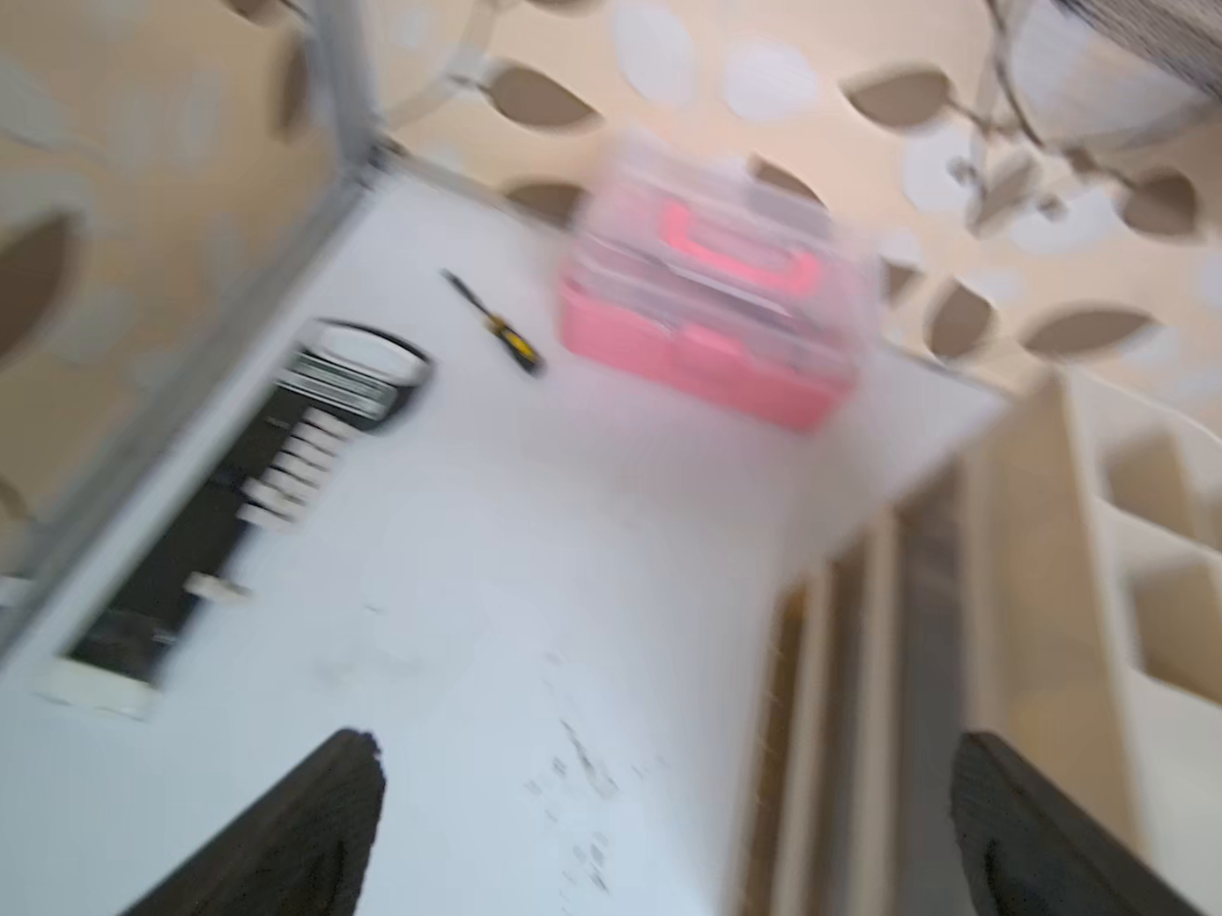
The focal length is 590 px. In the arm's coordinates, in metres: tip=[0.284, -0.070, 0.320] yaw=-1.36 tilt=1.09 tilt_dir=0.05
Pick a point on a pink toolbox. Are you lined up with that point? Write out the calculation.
Pink toolbox: at (704, 315)
Spot straight below the gripper: (512, 829)
Error right in the image ≈ 0.096 m
Error up in the image ≈ 0.322 m
Image right, in the arm's axes = (cos(yaw), sin(yaw)) = (cos(-1.36), sin(-1.36)) = (0.209, -0.978)
Image up, in the arm's axes = (-sin(yaw), cos(yaw)) = (0.978, 0.209)
Move = error right · image right + error up · image up = 0.096 · (0.209, -0.978) + 0.322 · (0.978, 0.209) = (0.335, -0.027) m
Target = tip + move = (0.284, -0.070) + (0.335, -0.027) = (0.619, -0.097) m
Distance to move = √(0.335² + (-0.027)²) = 0.336 m
Lined up (within 0.02 m)? 0.336 ≥ 0.02, so no
